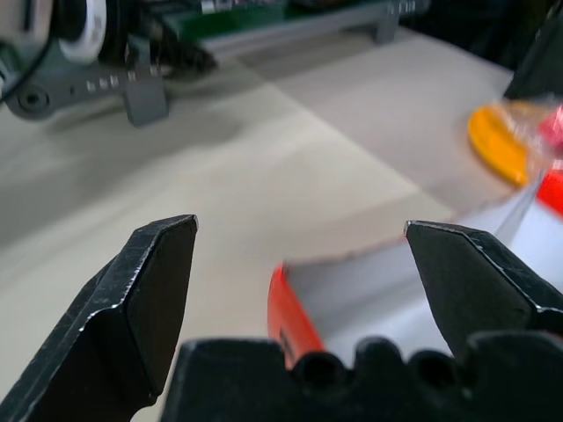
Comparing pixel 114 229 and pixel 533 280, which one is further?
pixel 114 229

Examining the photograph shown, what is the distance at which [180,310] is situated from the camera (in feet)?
0.273

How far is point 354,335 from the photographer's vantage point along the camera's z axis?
21.7 centimetres

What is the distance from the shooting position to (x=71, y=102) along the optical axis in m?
0.330

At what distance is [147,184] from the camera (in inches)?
12.39

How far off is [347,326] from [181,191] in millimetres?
183

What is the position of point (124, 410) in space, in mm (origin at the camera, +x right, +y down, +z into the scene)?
(-28, 37, 63)

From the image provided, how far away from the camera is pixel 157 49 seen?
0.341m

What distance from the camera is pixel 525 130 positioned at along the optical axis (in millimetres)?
375

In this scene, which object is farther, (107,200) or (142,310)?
(107,200)

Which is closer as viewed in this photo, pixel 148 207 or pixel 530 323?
pixel 530 323

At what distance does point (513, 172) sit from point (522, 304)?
350mm

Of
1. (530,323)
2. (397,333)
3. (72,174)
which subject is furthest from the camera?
(72,174)

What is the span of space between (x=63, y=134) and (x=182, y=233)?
0.348m

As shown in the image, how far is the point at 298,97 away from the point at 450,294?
0.407m

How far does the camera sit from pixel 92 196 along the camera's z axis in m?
0.298

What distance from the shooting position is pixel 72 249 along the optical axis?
10.10 inches

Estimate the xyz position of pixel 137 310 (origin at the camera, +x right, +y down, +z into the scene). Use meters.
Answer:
(-0.025, 0.018, 0.061)

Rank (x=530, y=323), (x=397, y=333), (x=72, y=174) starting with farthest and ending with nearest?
1. (x=72, y=174)
2. (x=397, y=333)
3. (x=530, y=323)

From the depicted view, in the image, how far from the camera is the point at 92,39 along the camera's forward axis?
0.844 ft

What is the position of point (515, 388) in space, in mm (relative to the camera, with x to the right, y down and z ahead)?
(31, 23, 44)

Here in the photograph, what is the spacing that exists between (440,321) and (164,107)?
1.248 ft

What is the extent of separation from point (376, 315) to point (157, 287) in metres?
0.191
